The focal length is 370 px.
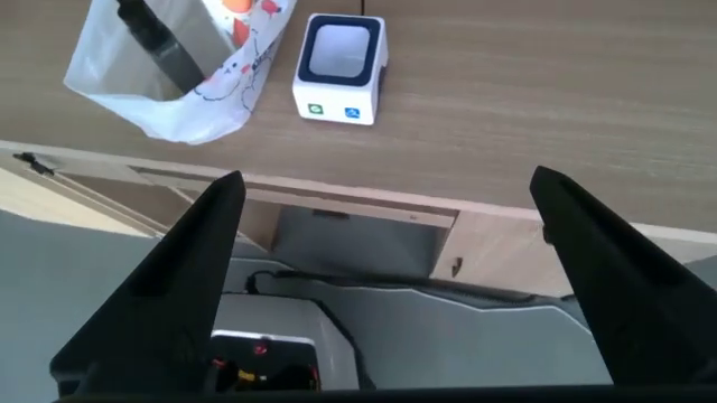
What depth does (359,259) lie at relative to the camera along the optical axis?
1.07 metres

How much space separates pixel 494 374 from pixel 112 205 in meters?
1.07

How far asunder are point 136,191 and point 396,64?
31.34 inches

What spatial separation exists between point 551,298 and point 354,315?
55.1 cm

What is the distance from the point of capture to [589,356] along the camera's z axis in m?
0.95

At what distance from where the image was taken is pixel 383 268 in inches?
41.57

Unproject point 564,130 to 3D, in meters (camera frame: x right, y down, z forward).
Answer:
(0.234, -0.079, 0.414)

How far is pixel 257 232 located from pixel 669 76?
3.120 ft

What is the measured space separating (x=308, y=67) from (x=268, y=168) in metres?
0.12

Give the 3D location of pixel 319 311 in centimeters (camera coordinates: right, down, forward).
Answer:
(-9.1, 26.9, 88.2)

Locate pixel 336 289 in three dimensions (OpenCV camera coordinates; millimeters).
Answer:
(-61, 261, 1074)

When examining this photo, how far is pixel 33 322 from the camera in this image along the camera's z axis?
109.8 cm

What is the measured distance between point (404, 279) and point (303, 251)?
0.31m

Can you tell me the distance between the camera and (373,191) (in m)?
0.41

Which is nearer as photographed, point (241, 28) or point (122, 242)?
point (241, 28)

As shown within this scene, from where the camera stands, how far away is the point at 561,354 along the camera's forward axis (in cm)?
96.2

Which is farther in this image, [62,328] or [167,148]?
[62,328]

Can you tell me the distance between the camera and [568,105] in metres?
0.42

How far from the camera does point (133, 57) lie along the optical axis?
470 mm

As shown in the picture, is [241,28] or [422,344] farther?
[422,344]

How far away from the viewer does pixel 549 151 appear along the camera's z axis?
40.5 centimetres
